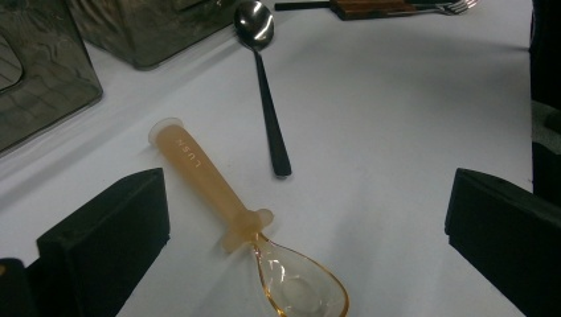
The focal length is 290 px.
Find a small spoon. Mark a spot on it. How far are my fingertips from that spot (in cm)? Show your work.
Where the fingertips would meet: at (304, 177), depth ≈ 11.4 cm
Small spoon: at (304, 291), depth ≈ 12.8 cm
Ahead = object depth − fingertip depth = 12.8 − 11.4 = 1.4 cm
Right of the fingertips ≈ 0.1 cm
Down from the fingertips ≈ 5.2 cm
Straight-line distance = √(ahead² + right² + down²) = √(1.4² + 0.1² + 5.2²) = 5.4 cm
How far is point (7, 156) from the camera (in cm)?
15.2
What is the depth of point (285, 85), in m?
0.222
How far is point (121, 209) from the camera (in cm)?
6.4
